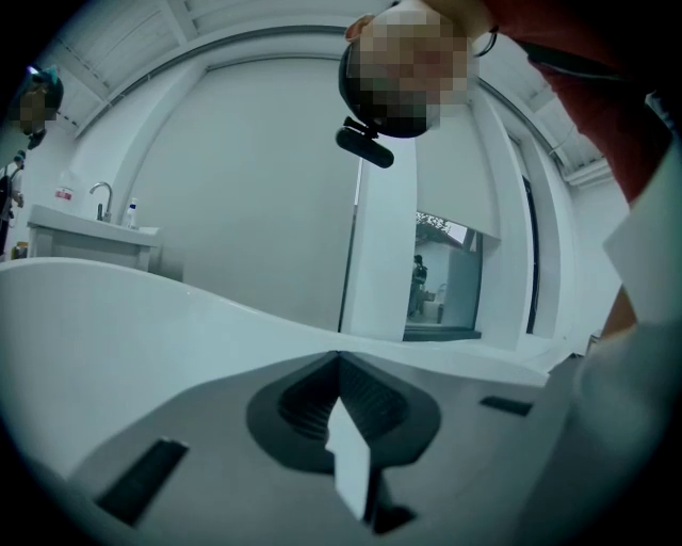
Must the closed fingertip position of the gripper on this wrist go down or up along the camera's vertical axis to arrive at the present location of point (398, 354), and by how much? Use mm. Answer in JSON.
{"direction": "down", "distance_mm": 239}

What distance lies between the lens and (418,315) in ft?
3.331

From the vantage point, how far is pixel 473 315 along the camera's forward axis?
101.4 centimetres

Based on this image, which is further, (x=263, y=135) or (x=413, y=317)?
(x=413, y=317)

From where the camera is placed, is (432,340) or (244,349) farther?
(432,340)

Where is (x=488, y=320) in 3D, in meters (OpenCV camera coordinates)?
(1.050, 0.337, 0.895)

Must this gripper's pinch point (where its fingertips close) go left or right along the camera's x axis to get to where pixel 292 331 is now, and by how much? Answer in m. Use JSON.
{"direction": "left", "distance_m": 0.175}

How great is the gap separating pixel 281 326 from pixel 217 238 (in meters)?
0.554

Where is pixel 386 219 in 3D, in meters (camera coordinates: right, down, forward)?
(0.167, -0.207, 0.582)

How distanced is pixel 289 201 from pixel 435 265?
0.998 meters

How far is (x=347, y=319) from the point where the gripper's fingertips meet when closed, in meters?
0.537

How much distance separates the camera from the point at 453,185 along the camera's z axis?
81.4 centimetres

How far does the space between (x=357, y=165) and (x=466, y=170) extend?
0.795 meters

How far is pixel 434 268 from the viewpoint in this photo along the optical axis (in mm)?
1030

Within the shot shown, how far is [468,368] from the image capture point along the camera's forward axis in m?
0.531

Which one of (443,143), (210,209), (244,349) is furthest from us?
(443,143)

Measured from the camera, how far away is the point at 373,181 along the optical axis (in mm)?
580

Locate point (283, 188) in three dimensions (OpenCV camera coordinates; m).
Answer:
(-0.282, -0.415, 0.702)

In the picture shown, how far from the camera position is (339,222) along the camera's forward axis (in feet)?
2.418

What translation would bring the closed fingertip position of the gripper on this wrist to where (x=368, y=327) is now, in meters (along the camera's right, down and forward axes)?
(0.087, 0.146, 0.458)

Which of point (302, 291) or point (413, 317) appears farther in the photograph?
point (413, 317)

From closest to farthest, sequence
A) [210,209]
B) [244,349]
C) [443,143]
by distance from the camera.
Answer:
[244,349]
[210,209]
[443,143]

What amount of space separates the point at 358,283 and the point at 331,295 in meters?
0.206

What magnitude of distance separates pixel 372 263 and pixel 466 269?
3.148 ft

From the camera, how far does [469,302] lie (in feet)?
3.414

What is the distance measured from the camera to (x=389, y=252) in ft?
1.904

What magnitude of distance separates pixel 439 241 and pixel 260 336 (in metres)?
1.188
